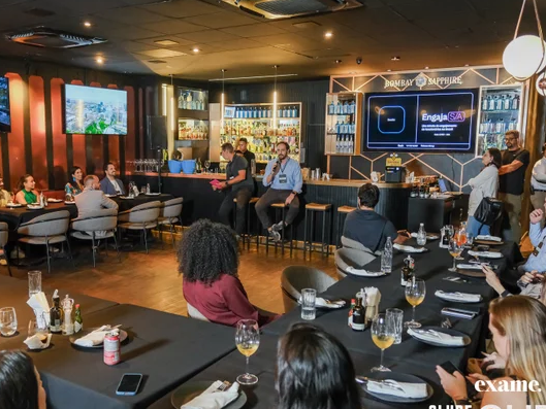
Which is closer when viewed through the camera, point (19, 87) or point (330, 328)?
point (330, 328)

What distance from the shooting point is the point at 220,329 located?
2619 mm

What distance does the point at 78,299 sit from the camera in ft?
9.98

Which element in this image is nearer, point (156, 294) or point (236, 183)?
point (156, 294)

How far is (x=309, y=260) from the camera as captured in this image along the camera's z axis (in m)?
7.86

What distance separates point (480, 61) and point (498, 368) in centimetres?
823

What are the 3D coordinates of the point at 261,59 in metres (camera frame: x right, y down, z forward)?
(-0.21, -2.54, 8.96)

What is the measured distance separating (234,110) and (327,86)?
7.82ft

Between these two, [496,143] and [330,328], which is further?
[496,143]

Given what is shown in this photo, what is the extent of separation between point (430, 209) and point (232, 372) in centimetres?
663

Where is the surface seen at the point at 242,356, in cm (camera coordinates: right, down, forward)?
(-14, 68, 223)

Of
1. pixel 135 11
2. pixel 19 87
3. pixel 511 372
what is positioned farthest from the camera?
pixel 19 87

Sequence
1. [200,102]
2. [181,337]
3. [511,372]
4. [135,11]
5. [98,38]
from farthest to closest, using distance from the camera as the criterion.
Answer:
1. [200,102]
2. [98,38]
3. [135,11]
4. [181,337]
5. [511,372]

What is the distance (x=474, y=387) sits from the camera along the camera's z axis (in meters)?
2.12

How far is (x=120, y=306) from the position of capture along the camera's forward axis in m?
2.94

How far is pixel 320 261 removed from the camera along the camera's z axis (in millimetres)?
7816

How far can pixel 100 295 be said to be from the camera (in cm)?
574

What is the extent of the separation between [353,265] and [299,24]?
10.8 ft

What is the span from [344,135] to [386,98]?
1.20m

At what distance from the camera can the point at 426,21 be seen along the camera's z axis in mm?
6275

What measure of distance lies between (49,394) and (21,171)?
7.99 metres

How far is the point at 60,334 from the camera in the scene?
8.05ft

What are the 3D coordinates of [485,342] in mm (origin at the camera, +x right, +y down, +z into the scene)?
(1672, 1096, 4133)
